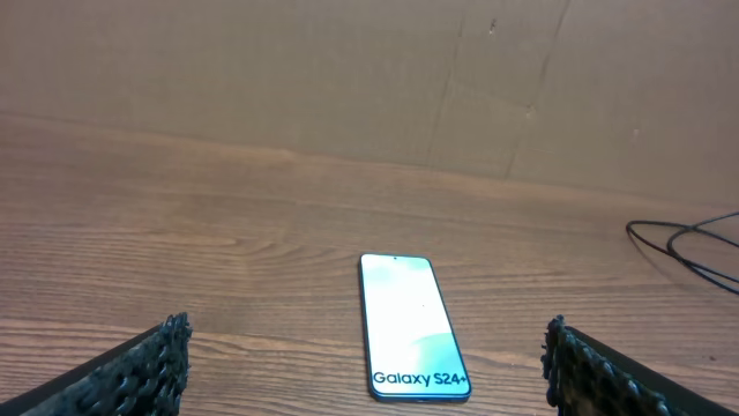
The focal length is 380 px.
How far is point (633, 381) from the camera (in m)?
0.07
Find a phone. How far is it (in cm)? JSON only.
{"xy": [412, 327], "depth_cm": 31.3}
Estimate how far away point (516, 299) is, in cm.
37.8
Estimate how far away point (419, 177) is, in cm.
59.9
